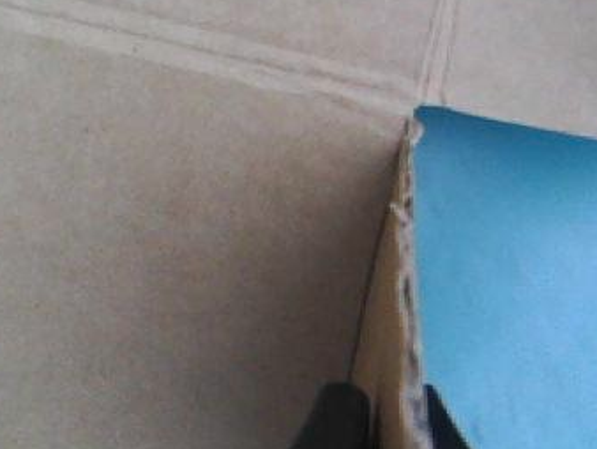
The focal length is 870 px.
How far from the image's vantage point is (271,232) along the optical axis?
19.9cm

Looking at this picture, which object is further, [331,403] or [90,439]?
[90,439]

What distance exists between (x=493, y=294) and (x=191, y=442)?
3.04 inches

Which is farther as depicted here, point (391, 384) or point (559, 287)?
point (559, 287)

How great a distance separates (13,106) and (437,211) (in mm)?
96

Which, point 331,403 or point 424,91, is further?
point 424,91

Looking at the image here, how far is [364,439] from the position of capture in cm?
10.2

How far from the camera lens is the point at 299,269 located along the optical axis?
20.0cm

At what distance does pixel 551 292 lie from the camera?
0.20 metres

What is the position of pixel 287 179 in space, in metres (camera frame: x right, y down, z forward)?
(-0.003, -0.010, 0.198)

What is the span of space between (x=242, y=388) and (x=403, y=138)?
2.66 inches

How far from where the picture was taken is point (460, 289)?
0.20 m

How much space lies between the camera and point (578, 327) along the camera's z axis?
203 mm

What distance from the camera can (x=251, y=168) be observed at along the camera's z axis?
19.8 cm

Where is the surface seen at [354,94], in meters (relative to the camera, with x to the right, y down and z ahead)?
(0.013, -0.030, 0.198)

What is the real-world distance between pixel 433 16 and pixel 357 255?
0.188 ft

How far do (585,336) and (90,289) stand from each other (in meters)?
0.12

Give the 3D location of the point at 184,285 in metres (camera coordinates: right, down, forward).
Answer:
(-0.025, 0.014, 0.199)

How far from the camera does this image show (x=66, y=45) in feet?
0.63

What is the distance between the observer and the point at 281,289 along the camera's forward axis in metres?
0.20
